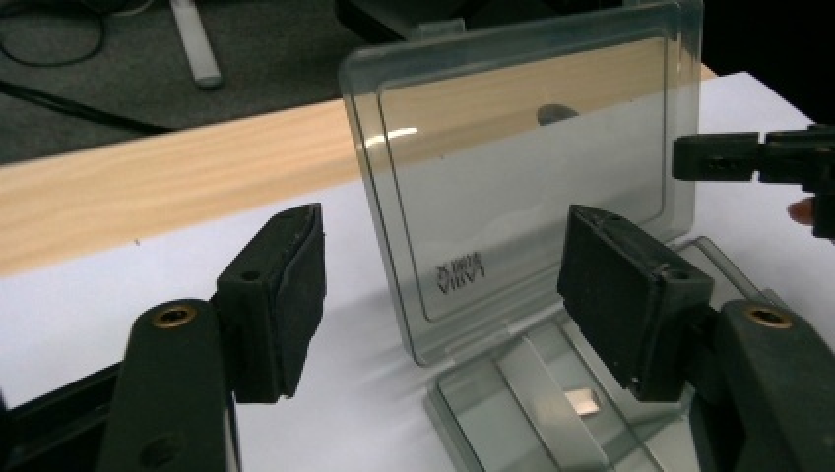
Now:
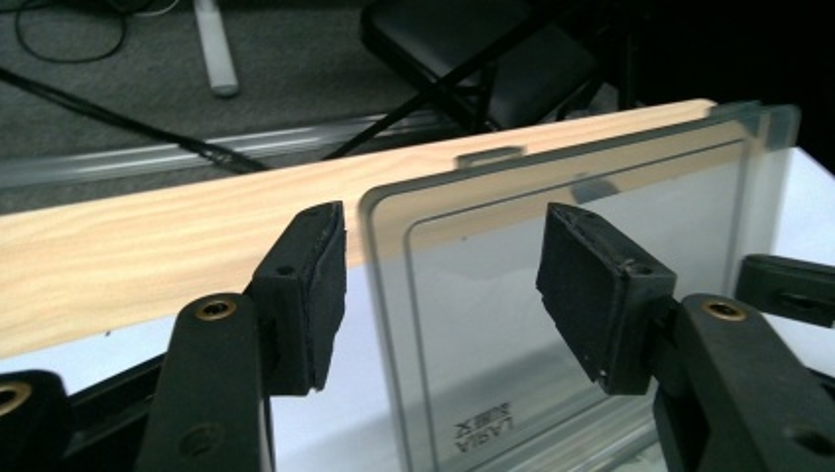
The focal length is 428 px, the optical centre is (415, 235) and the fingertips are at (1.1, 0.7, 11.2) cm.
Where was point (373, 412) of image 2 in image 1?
[373, 289]
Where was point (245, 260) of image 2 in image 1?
[251, 187]
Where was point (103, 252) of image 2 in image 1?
[122, 187]
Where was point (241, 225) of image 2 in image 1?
[243, 160]
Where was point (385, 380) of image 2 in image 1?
[384, 268]
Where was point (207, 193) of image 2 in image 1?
[208, 136]
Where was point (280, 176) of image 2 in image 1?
[274, 119]
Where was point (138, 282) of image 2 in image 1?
[156, 208]
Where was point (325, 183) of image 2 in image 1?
[315, 123]
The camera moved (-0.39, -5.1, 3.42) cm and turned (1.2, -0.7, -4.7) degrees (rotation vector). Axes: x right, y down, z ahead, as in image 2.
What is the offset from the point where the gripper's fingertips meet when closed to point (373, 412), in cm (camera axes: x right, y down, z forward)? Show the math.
In image 1: (373, 289)
Lens distortion: small
With the camera's turn undone = (373, 289) rotated by (-1.2, 0.7, 4.7) degrees = (374, 295)
Disparity in y = 295 − 412 = -117 px
Pixels from centre = 295 − 235 = 60 px
Depth = (focal length × move down − pixels from centre × move ahead) / disparity = (428 × (-5.1) − 60 × 3.42) / (-117) = (-2182.8 − 205.2) / (-117) = -2388 / (-117) = 20.4 cm
Right of the camera = (x − centre x) × depth / focal length = (373 − 415) × 20.4 / 428 = -2.0 cm
Down from the camera = (y − centre y) × depth / focal length = (412 − 235) × 20.4 / 428 = 8.4 cm
From the fingertips = (right, down, depth) − fingertips = (-2.0, 8.4, 20.4) − (1.1, 0.7, 11.2) = (-3.1, 7.7, 9.2) cm
Between the fingers? no
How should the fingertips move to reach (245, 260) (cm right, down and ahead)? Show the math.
In image 1: (251, 187)
Lens distortion: small
With the camera's turn undone = (251, 187) rotated by (-1.2, 0.7, 4.7) degrees = (261, 183)
Disparity in y = 183 − 260 = -77 px
Pixels from centre = 183 − 235 = -52 px
Depth = (focal length × move down − pixels from centre × move ahead) / disparity = (428 × (-5.1) − (-52) × 3.42) / (-77) = (-2182.8 − (-177.84)) / (-77) = -2004.96 / (-77) = 26.0 cm
Right of the camera = (x − centre x) × depth / focal length = (245 − 415) × 26.0 / 428 = -10.3 cm
Down from the camera = (y − centre y) × depth / focal length = (260 − 235) × 26.0 / 428 = 1.5 cm
From the fingertips = (right, down, depth) − fingertips = (-10.3, 1.5, 26.0) − (1.1, 0.7, 11.2) = (-11.4, 0.8, 14.8) cm
Between the fingers? no
